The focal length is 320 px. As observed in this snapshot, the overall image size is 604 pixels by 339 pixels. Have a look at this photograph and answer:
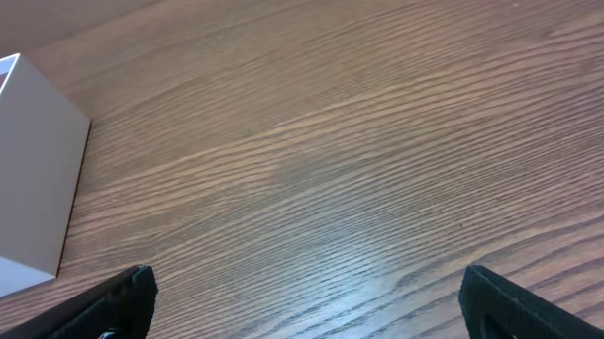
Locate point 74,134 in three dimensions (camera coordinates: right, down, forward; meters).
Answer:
(-0.238, -0.036, 0.334)

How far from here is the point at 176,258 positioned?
0.24 metres

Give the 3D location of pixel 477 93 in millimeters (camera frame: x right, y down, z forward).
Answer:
(151, -66, 274)

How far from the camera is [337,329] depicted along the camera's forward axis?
0.19m

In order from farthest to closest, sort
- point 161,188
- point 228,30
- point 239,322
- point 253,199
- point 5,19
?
point 5,19
point 228,30
point 161,188
point 253,199
point 239,322

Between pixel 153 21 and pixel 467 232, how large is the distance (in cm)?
51.5

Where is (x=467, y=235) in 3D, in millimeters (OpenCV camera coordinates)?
(107, 43, 207)

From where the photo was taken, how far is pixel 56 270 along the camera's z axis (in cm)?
25.8

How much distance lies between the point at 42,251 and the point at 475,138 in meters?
0.35

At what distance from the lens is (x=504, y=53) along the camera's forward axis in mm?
295

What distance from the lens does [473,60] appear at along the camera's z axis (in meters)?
0.30

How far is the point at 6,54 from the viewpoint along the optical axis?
53.9 cm

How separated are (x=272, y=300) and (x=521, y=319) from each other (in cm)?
16.4

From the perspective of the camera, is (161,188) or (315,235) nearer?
(315,235)

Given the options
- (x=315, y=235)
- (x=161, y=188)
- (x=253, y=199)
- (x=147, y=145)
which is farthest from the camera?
(x=147, y=145)

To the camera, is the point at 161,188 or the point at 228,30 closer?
the point at 161,188

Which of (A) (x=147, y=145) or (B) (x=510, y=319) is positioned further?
(A) (x=147, y=145)

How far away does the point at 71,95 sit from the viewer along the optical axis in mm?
413

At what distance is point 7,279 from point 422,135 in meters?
0.34

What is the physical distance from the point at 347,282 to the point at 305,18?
1.078 feet

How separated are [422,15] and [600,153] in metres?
0.22

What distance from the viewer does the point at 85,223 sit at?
28.1cm

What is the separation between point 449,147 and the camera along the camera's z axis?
0.814 feet
